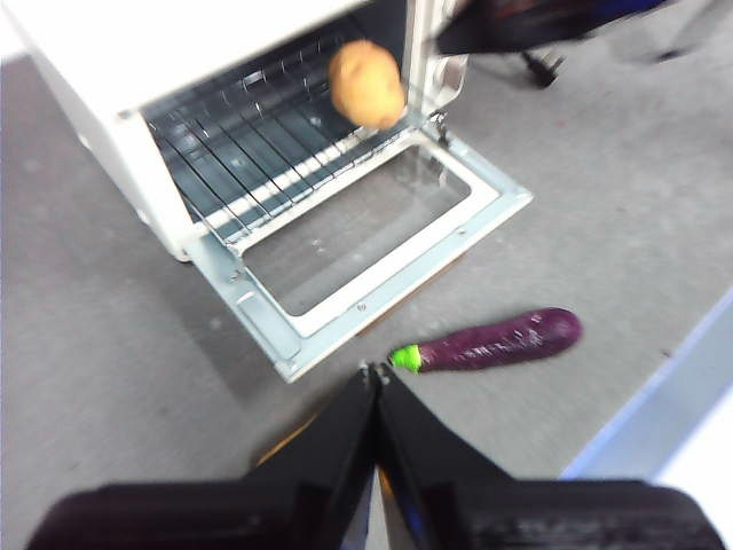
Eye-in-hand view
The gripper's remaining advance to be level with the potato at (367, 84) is 399 millimetres.
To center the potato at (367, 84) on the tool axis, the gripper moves 8 millimetres to the left and 68 millimetres up.
